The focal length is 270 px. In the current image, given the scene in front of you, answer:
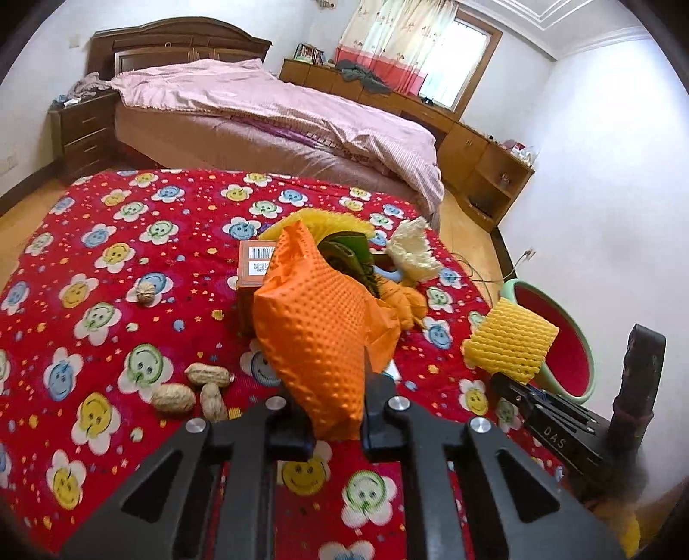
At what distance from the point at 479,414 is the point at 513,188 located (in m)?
2.67

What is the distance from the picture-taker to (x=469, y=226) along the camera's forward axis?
2.22m

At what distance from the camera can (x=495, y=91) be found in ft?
7.30

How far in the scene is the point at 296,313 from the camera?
0.225 ft

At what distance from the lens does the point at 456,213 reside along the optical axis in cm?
232.5

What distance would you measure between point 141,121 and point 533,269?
2.49m

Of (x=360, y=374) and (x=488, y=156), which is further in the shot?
(x=488, y=156)

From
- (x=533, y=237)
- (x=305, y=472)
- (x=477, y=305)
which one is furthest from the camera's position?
(x=533, y=237)

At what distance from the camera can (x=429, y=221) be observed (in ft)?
2.80

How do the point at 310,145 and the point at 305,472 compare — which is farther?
the point at 310,145

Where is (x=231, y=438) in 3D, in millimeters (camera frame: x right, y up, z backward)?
(-32, -45, -63)

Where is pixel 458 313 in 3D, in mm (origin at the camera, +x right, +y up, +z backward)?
(132, -32, -277)

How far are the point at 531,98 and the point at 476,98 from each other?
2.518ft

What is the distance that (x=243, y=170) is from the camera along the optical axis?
0.92 metres

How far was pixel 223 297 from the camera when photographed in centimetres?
19.1

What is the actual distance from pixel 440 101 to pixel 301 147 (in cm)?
301.9

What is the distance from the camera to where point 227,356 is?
16.0cm
